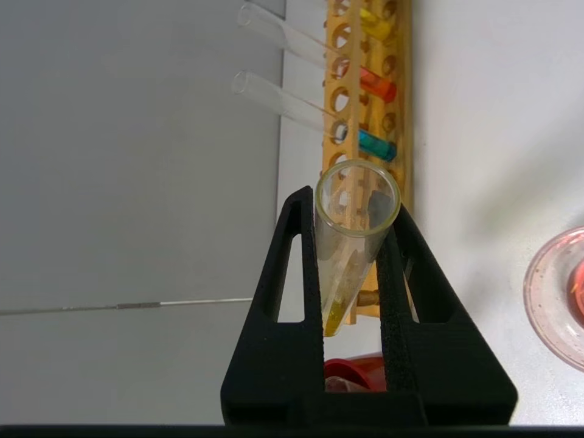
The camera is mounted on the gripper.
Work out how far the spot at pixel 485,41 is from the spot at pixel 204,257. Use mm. 366 millimeters
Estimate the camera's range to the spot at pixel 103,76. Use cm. 41.2 centimeters
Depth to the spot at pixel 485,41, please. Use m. 0.328 meters
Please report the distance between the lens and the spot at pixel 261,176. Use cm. 53.1 centimeters
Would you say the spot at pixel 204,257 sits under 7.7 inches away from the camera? no
